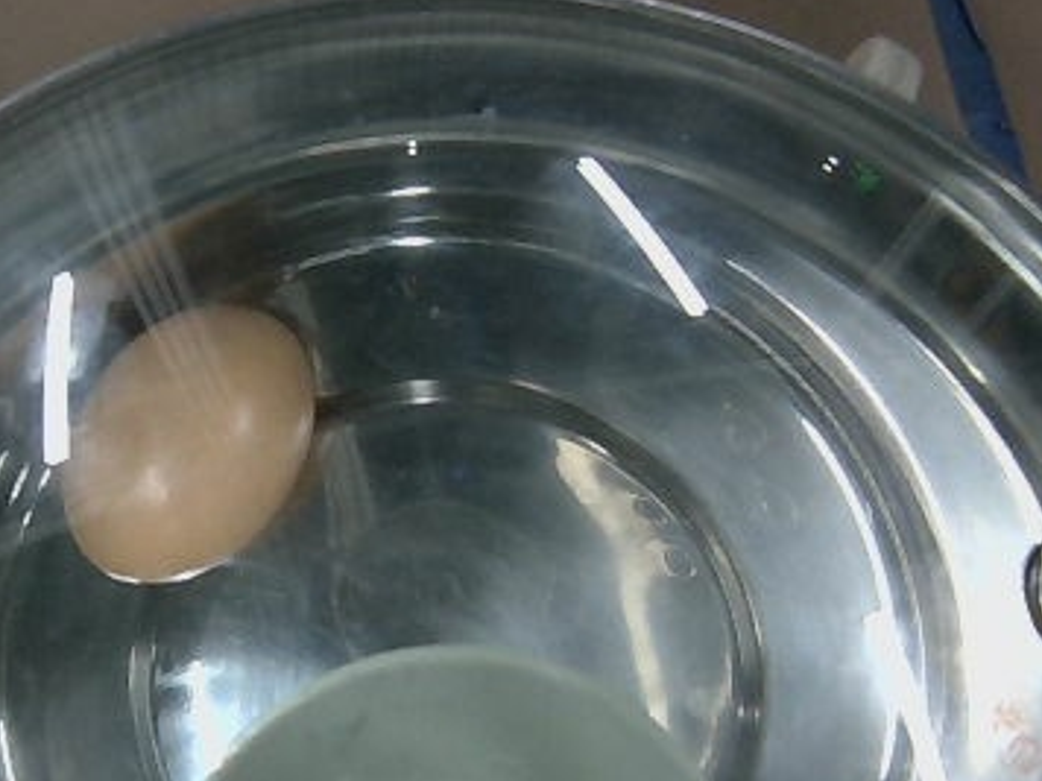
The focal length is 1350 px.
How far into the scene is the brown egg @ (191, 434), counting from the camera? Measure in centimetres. Approx. 25.1 cm.
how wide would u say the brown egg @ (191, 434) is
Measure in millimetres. Approx. 42 mm.
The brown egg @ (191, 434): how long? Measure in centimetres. Approx. 5.9 cm.
